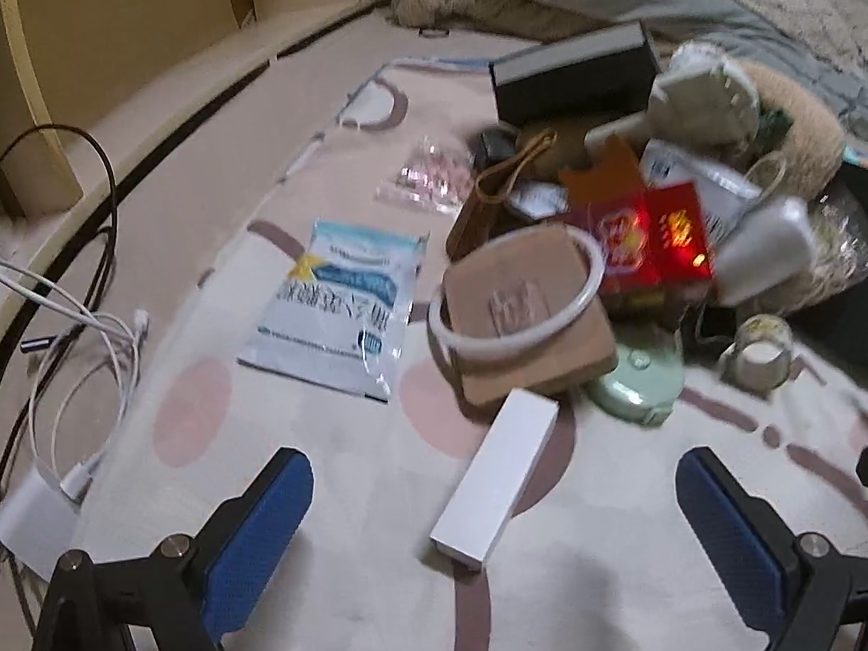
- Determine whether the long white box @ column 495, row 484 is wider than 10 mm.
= yes
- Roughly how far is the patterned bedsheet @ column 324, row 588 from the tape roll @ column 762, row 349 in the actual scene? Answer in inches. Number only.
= 8.3
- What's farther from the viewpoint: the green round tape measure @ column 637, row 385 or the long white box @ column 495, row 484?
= green round tape measure
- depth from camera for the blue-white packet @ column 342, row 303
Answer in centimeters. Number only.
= 18.7
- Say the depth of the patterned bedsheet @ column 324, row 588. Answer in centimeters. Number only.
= 11.7
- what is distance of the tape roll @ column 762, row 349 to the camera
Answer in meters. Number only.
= 0.183
